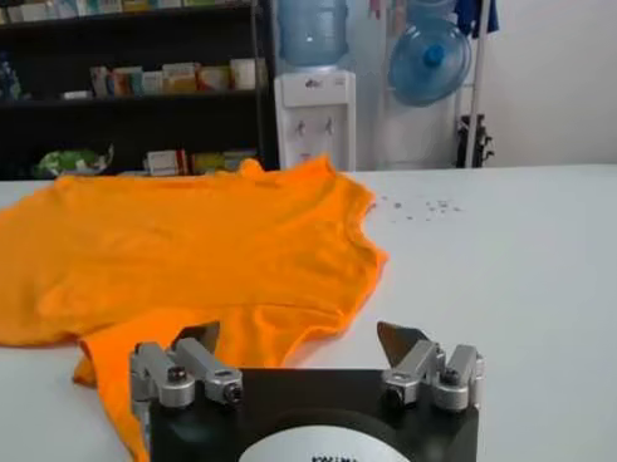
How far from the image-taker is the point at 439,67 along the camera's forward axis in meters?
1.362

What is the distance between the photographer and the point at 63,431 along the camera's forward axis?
9.11 inches

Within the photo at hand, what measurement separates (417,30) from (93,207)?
1.356 meters

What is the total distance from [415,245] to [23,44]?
7.314ft

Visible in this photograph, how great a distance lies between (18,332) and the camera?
0.314 meters

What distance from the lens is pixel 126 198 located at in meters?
0.610

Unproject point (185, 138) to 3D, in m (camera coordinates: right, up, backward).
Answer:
(-0.598, 0.447, -1.958)

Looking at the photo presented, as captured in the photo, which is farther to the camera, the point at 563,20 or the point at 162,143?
the point at 162,143

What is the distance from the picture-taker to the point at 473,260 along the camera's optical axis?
15.57 inches

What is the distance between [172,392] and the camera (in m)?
0.143

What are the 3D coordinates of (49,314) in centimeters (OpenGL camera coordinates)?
(-21.9, -7.1, -33.1)

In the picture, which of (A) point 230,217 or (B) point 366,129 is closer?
(A) point 230,217

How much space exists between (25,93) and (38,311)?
2.130m

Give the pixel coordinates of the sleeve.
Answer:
[140,334]

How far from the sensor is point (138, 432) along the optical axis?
0.225 m

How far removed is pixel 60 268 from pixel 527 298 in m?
0.439

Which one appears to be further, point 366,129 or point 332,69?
point 366,129

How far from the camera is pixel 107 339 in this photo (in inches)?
10.70
